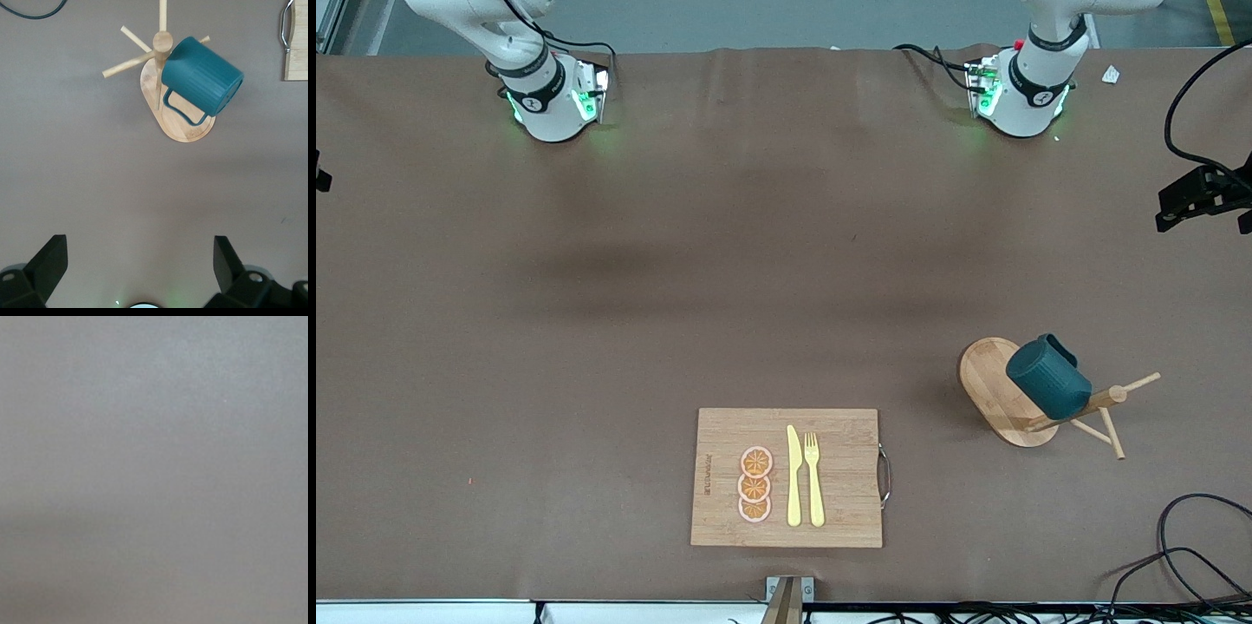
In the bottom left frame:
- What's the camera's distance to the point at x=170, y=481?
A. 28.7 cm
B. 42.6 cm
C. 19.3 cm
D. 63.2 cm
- D
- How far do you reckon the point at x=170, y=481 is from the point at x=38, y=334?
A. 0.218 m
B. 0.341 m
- A
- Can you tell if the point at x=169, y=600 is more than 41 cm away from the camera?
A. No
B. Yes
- B
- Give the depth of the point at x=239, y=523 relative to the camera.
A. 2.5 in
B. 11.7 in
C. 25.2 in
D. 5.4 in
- C
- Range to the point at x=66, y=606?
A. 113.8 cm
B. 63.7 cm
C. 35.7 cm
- B
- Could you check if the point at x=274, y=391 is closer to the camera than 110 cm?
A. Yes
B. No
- A
